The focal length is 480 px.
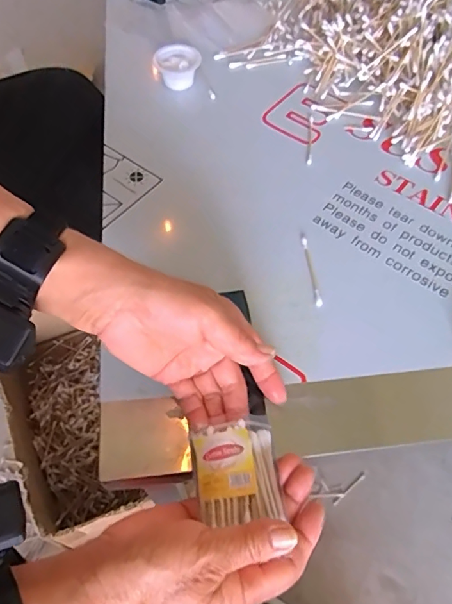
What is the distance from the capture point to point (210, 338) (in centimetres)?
31.0

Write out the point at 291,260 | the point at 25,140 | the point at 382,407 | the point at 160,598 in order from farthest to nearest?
the point at 25,140, the point at 291,260, the point at 382,407, the point at 160,598

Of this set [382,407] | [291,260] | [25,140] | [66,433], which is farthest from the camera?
[66,433]

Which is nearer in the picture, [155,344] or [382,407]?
[155,344]

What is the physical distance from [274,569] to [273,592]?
0.01 metres

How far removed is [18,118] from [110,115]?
94 mm

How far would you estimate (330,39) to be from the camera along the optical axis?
1.830 ft

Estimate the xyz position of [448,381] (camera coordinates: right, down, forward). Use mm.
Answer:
(178, 63, 381)

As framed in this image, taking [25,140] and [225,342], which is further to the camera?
[25,140]

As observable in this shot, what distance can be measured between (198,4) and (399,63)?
0.966 feet

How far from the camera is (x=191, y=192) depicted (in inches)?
19.06

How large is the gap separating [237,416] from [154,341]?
81 mm

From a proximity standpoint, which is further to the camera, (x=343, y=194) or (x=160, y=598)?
(x=343, y=194)

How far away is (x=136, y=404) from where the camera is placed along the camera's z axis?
365mm

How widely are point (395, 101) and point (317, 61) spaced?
0.354ft

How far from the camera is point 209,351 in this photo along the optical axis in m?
0.34

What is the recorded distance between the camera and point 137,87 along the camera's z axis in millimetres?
564

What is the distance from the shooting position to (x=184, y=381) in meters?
0.35

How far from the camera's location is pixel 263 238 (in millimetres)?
454

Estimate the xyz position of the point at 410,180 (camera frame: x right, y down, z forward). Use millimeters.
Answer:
(190, -125, 491)

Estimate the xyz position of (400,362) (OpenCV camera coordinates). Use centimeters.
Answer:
(14.2, 4.9, 38.7)

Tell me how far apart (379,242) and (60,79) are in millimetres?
380

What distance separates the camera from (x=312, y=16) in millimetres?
633
